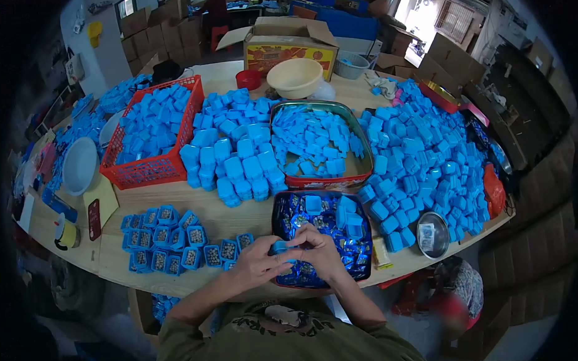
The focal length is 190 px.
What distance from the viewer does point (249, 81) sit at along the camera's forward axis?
862mm

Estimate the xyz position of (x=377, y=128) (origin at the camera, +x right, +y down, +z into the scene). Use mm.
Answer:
(335, -202, 656)

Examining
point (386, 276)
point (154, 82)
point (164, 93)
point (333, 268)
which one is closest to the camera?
point (333, 268)

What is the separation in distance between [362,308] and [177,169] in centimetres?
63.2

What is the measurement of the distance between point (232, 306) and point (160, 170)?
46.4cm

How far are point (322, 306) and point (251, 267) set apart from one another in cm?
30.3

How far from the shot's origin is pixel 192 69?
35.33 inches

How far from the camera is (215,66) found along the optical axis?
2.986 feet

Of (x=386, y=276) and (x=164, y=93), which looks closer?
(x=386, y=276)

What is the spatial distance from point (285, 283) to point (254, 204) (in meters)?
0.241

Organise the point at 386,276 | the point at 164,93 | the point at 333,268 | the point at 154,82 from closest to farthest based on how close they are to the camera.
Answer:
the point at 333,268 → the point at 386,276 → the point at 164,93 → the point at 154,82

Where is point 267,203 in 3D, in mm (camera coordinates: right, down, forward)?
(-63, 68, 554)

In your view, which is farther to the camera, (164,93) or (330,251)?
(164,93)

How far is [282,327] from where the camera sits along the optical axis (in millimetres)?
262

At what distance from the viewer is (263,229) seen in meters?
0.523

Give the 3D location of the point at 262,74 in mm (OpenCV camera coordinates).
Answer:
(-136, -536, 848)

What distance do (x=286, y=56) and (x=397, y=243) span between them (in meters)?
0.897

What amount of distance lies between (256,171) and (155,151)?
46.5 centimetres

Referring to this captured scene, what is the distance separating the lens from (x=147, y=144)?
1.922 ft

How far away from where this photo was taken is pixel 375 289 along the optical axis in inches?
41.72

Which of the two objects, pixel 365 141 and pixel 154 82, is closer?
pixel 365 141

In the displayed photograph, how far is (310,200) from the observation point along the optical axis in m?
0.525

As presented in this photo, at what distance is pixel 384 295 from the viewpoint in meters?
1.073
